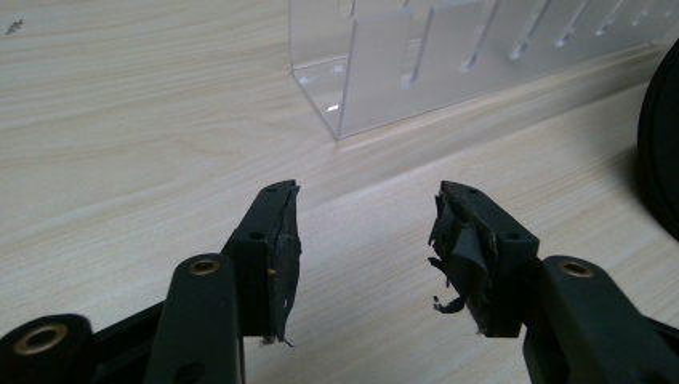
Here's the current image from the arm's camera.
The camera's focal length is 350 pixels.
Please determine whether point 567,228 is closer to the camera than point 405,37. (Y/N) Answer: N.
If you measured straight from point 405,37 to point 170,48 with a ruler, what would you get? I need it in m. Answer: 0.163 metres.
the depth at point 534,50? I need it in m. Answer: 0.211 metres.
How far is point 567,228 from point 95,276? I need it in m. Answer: 0.225 metres.
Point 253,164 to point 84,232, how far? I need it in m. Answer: 0.082 metres.
